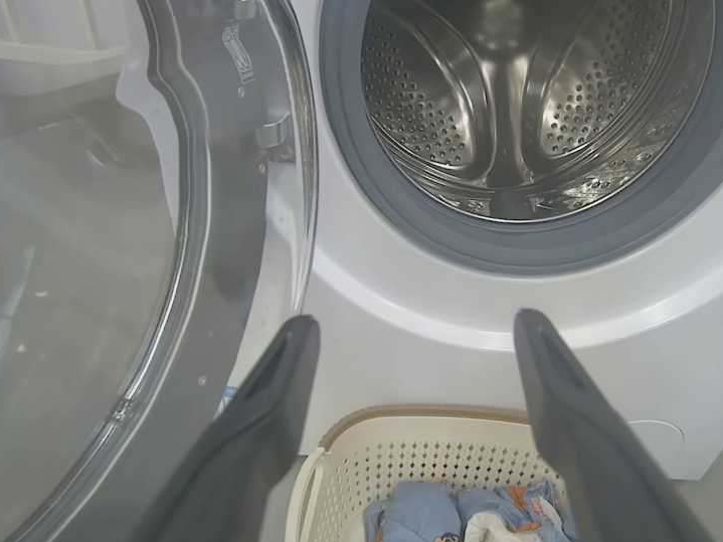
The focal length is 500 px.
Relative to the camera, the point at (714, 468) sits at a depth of fifty-eight centimetres.
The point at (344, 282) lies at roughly forty-four centimetres from the camera.
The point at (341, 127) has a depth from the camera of thirty-six centimetres.
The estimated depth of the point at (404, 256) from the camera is forty-three centimetres.
